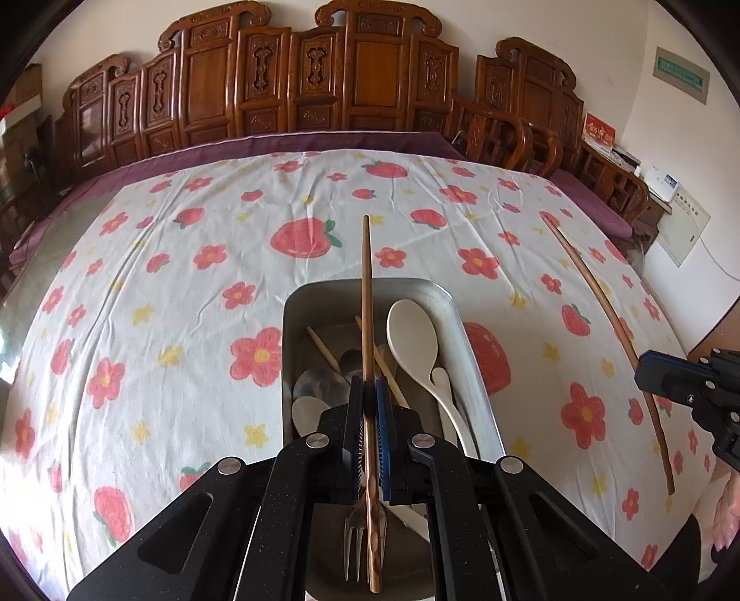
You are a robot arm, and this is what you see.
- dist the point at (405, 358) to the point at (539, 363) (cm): 15
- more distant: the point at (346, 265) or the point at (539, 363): point at (346, 265)
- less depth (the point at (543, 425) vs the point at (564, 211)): point at (543, 425)
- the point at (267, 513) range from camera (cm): 5
